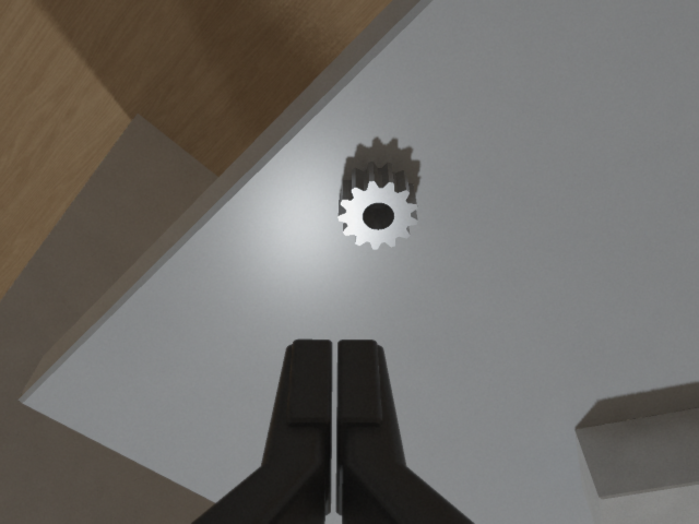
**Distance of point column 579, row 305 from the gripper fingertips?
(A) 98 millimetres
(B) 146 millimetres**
(B)

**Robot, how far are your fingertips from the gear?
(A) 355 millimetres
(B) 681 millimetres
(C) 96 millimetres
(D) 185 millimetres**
(C)

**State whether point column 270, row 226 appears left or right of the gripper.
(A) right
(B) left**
(B)

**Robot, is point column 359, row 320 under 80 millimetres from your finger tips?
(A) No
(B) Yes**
(A)

